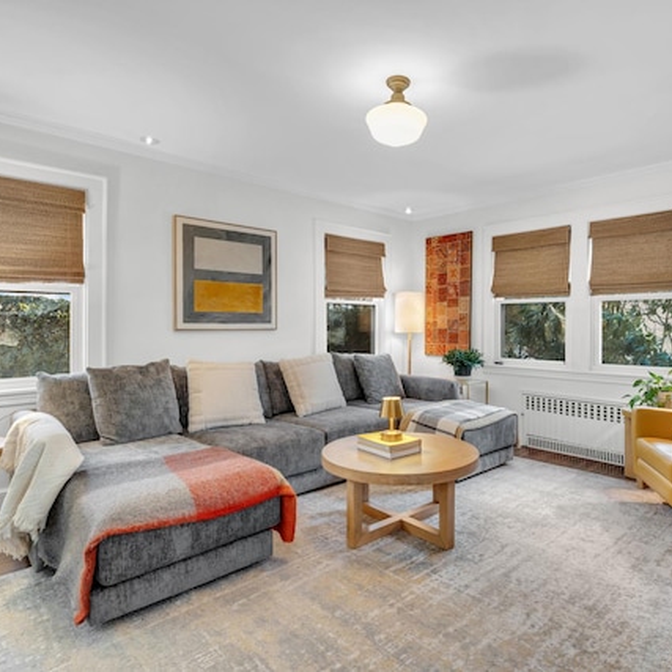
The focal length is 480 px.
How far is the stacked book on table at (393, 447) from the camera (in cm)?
265.2
